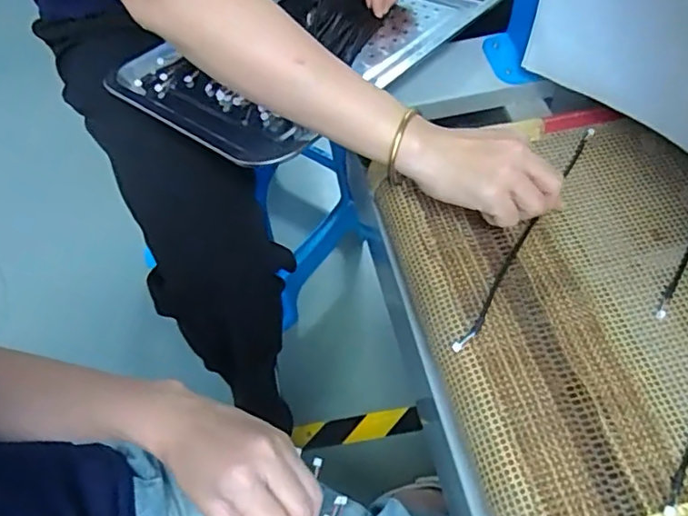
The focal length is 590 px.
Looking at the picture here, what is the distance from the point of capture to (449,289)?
0.492 meters

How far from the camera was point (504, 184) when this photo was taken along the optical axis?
0.460 m

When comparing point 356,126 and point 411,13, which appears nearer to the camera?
point 356,126

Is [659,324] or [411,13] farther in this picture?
[411,13]

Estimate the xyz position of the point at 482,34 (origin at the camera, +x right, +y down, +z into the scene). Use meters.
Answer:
(0.156, -0.252, 0.662)

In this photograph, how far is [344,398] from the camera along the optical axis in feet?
3.494

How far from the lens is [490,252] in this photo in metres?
0.506

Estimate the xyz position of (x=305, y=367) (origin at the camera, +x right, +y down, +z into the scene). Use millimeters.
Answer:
(-70, 203, 1102)

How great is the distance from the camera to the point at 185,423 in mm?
363

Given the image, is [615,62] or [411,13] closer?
[615,62]

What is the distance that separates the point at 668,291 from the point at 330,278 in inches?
28.93

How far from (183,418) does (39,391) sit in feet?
0.337

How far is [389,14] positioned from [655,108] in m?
0.336

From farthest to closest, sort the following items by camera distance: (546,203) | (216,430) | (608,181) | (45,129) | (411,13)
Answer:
(45,129), (411,13), (608,181), (546,203), (216,430)

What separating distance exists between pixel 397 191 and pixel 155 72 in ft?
1.086

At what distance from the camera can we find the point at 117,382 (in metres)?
0.393

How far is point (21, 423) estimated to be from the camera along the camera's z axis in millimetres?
384

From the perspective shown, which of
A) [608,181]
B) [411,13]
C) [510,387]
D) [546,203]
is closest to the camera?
[510,387]

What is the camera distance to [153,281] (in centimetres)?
63.4

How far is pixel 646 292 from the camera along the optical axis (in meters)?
0.477

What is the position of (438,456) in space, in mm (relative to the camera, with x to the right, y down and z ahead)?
(153, 320, 949)

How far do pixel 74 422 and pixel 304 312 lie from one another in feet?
2.513

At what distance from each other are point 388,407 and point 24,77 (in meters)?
2.033
